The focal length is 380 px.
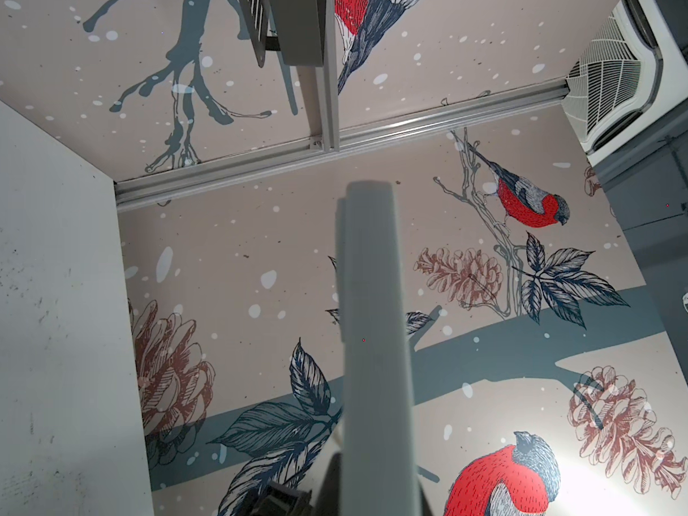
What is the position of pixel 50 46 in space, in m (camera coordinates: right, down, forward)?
(-0.346, -0.236, 0.472)

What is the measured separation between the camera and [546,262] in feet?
2.38

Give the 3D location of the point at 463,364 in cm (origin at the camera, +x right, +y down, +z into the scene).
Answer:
(22.3, 18.4, 69.3)

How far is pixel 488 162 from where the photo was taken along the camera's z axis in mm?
788

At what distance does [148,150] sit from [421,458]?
2.299 ft

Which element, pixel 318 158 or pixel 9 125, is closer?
pixel 9 125

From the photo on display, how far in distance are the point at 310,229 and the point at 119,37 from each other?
40.5 cm

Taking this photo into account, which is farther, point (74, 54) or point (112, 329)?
point (112, 329)

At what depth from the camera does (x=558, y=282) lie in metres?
0.71

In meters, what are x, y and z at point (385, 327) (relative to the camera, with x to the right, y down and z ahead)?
(0.008, 0.012, 0.071)

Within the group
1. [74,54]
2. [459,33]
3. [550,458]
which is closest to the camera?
[74,54]

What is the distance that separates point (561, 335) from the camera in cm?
69.4

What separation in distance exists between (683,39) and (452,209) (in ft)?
6.46

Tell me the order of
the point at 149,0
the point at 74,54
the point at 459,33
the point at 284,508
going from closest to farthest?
the point at 284,508 → the point at 149,0 → the point at 74,54 → the point at 459,33

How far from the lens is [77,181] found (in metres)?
0.62

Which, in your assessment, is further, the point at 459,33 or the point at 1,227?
the point at 459,33

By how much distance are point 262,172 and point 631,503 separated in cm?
89.1

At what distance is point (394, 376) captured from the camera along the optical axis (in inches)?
2.66

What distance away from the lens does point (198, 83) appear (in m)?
0.58

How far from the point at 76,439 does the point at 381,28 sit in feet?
2.16

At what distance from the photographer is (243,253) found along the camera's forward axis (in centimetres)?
76.0

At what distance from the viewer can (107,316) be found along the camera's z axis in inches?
24.30

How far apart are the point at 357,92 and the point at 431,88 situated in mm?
156
